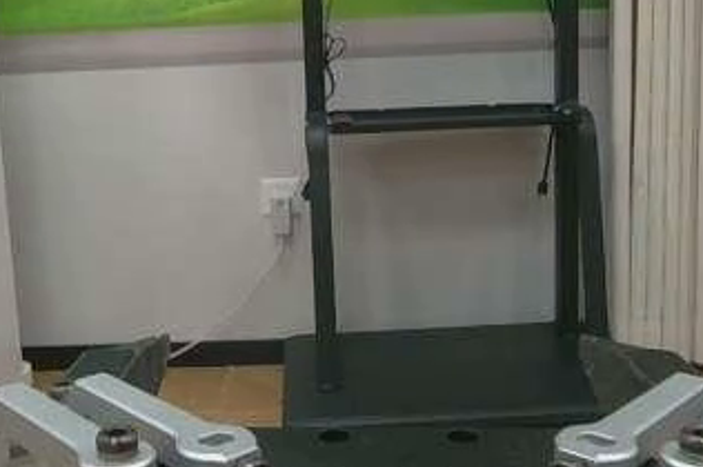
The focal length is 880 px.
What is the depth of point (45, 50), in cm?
191.3
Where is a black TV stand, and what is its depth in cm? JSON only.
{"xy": [486, 374], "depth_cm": 171.4}
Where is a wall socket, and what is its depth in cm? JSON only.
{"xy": [279, 190], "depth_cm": 195.2}
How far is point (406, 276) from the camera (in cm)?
199.4
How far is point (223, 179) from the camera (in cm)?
195.9
